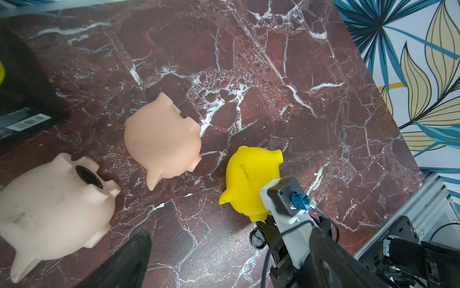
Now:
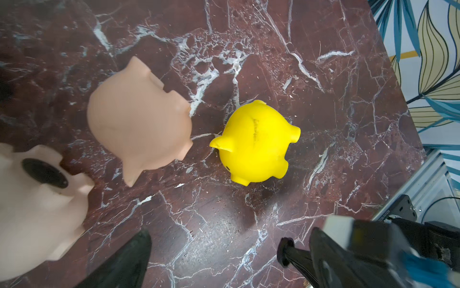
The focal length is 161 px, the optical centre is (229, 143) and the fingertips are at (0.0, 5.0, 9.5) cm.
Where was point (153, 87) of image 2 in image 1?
[174, 114]
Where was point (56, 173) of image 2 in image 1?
[95, 178]
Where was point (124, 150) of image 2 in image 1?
[148, 162]
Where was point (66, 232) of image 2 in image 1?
[99, 226]
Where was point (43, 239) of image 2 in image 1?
[84, 227]
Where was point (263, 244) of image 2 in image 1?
[262, 255]
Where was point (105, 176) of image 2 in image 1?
[128, 184]
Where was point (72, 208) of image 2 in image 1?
[106, 206]
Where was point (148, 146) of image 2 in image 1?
[165, 160]
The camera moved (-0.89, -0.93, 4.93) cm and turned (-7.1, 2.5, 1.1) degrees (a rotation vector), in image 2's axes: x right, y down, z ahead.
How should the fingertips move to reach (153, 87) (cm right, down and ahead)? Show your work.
In image 1: (174, 114)
Lens distortion: small
Corrected for the turn = (174, 114) rotated by (7.1, -2.5, -1.1) degrees = (163, 93)
Parallax in x = 163 − 153 = 10 px
Pixels from centre = 163 − 229 = -66 px
Depth = (focal length × move right − pixels from centre × move ahead) ÷ parallax = (161 × (-0.89) − (-66) × 4.93) ÷ 10 = (-143.29 − (-325.38)) ÷ 10 = 182.09 ÷ 10 = 18.2 cm
Right of the camera ≈ -8.5 cm
Down from the camera ≈ -5.9 cm
Offset = (right, down, depth) − fingertips = (-8.5, -5.9, 18.2) − (0.0, 5.0, 9.5) = (-8.5, -10.9, 8.7) cm
Is that point where the fingertips would close? no
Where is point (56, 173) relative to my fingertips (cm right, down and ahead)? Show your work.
In image 1: (95, 178)
Lens distortion: small
Corrected for the turn = (95, 178) rotated by (7.1, -2.5, -1.1) degrees = (86, 161)
Parallax in x = 86 − 56 = 30 px
Pixels from centre = 86 − 229 = -143 px
Depth = (focal length × move right − pixels from centre × move ahead) ÷ parallax = (161 × (-0.89) − (-143) × 4.93) ÷ 30 = (-143.29 − (-704.99)) ÷ 30 = 561.7 ÷ 30 = 18.7 cm
Right of the camera ≈ -20.2 cm
Down from the camera ≈ 3.3 cm
Offset = (right, down, depth) − fingertips = (-20.2, 3.3, 18.7) − (0.0, 5.0, 9.5) = (-20.2, -1.7, 9.2) cm
Is that point where the fingertips would close? no
